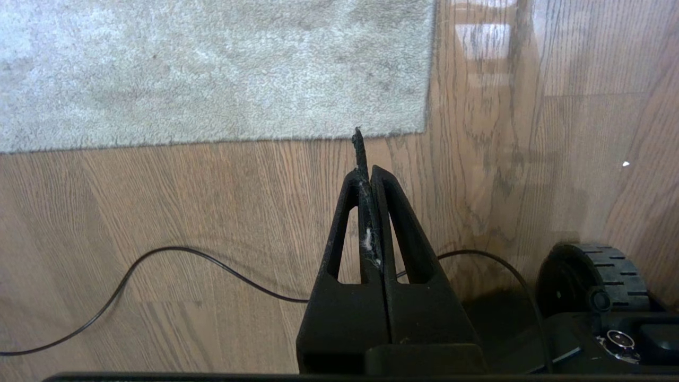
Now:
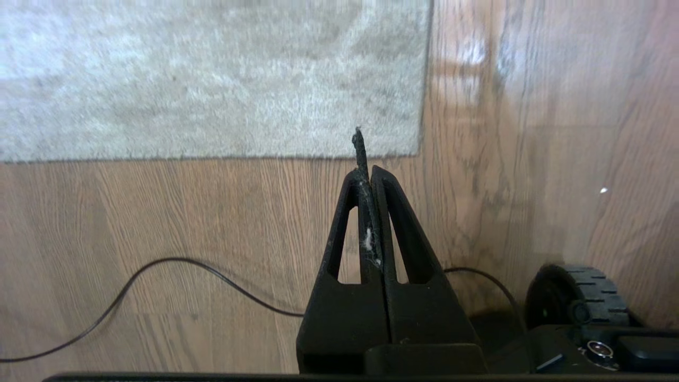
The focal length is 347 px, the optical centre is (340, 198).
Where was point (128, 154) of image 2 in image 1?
[113, 141]
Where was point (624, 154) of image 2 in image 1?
[652, 123]
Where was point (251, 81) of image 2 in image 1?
[239, 57]
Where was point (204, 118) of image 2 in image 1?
[191, 99]
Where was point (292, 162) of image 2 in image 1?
[288, 144]
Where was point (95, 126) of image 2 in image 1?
[74, 112]
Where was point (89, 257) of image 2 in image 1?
[85, 248]
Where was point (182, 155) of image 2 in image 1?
[171, 140]
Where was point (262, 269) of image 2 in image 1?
[264, 255]
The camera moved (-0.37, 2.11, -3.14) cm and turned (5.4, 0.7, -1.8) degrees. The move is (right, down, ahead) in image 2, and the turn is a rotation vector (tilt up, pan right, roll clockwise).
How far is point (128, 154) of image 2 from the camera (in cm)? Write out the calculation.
Match in image 1: (113, 141)
Lens distortion: small
Corrected for the turn = (113, 141) rotated by (-5.4, -0.7, 1.8) degrees = (111, 167)
Parallax in x = 111 − 128 = -17 px
Pixels from centre = 111 − 340 = -229 px
Depth = (focal length × move right − pixels from centre × move ahead) / parallax = (347 × (-0.37) − (-229) × (-3.14)) / (-17) = (-128.39 − 719.06) / (-17) = -847.45 / (-17) = 49.9 cm
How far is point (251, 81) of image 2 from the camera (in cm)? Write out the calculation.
Match in image 1: (239, 57)
Lens distortion: small
Corrected for the turn = (239, 57) rotated by (-5.4, -0.7, 1.8) degrees = (242, 90)
Parallax in x = 242 − 251 = -9 px, too small to triangulate
Depth by eye ≈ 45.9 cm
